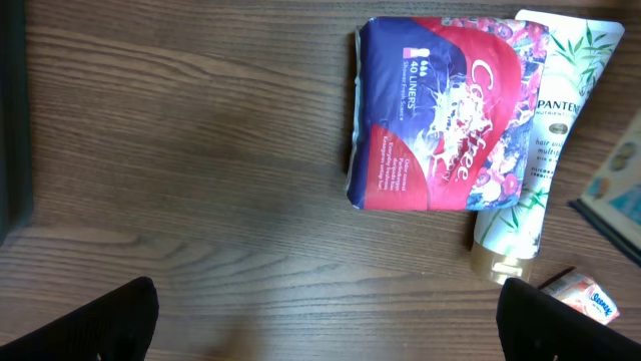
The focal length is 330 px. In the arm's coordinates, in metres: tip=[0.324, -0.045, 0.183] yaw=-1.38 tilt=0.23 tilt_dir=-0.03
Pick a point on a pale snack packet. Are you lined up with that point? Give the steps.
Pale snack packet: at (575, 289)
Going straight down, the gripper lands at: (309, 168)
Error right in the picture ≈ 0.248 m
Error up in the picture ≈ -0.111 m
Picture right, in the arm's axes = (cos(yaw), sin(yaw)) = (cos(-1.38), sin(-1.38)) = (0.190, -0.982)
Picture up, in the arm's axes = (-sin(yaw), cos(yaw)) = (0.982, 0.190)
Move = error right × picture right + error up × picture up = 0.248 × (0.190, -0.982) + (-0.111) × (0.982, 0.190) = (-0.062, -0.265) m
Goal = tip + move = (0.324, -0.045) + (-0.062, -0.265) = (0.262, -0.310) m
Length of the move = √((-0.062)² + (-0.265)²) = 0.272 m
Lined up (within 0.02 m)? 0.272 ≥ 0.02, so no
